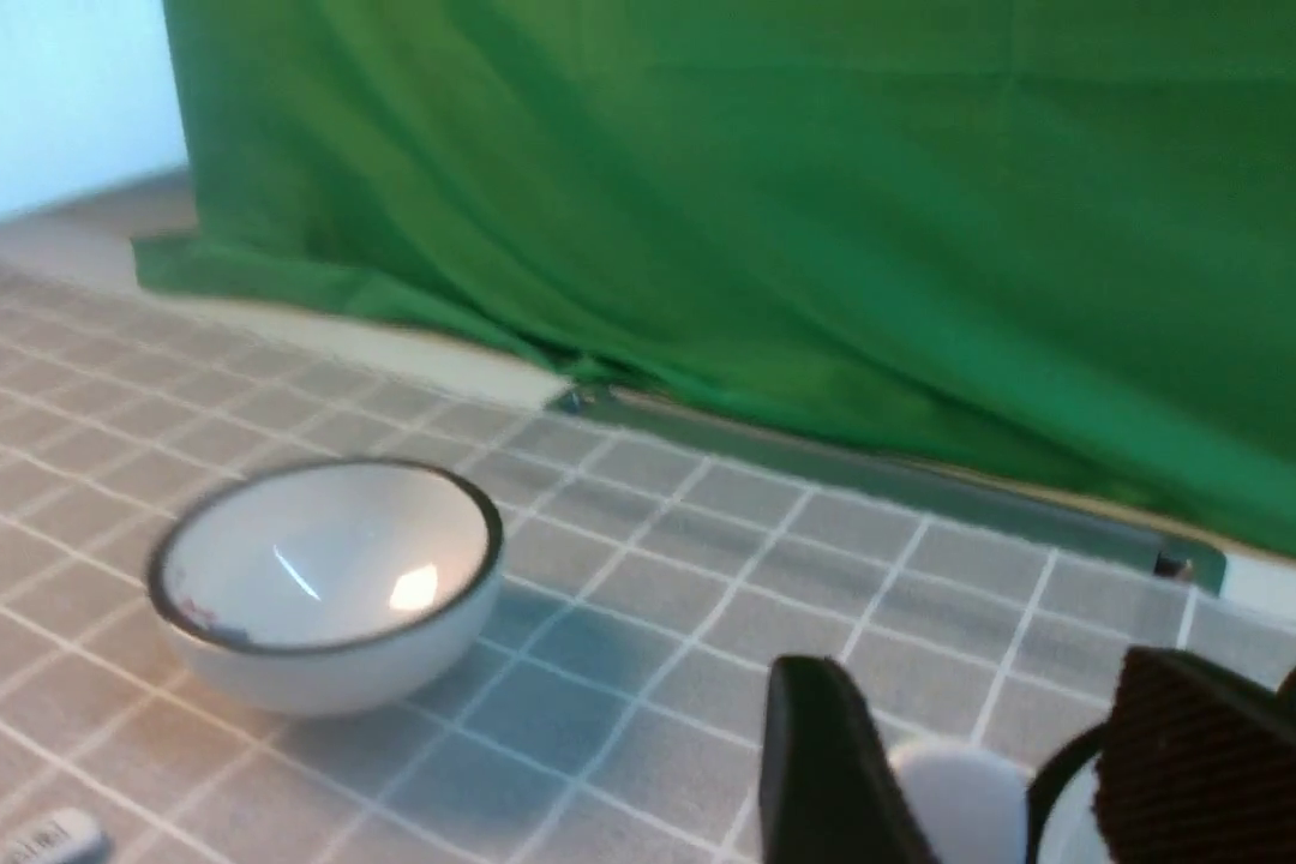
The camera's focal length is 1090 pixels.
[request] The bowl near (x=323, y=580) width?
[reply] 10.3 centimeters.
[request] The bowl near (x=323, y=580) is how far from the camera?
[reply] 38.2 centimeters.
